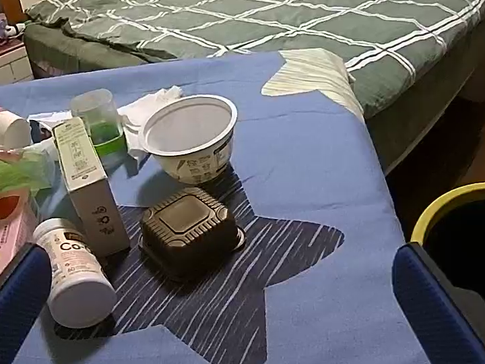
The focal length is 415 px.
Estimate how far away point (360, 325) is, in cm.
24.2
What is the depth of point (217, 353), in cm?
24.1
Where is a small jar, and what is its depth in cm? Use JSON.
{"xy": [77, 273], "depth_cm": 25.2}
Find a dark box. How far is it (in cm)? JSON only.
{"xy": [188, 240], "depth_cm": 29.2}
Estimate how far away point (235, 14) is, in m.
1.648
